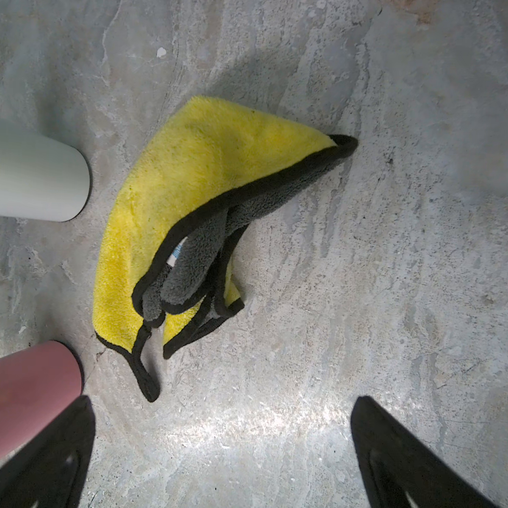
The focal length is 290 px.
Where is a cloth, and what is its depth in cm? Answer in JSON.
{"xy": [227, 161], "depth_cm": 15.4}
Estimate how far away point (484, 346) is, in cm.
17.2
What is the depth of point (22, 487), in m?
0.062
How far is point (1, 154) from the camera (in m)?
0.183
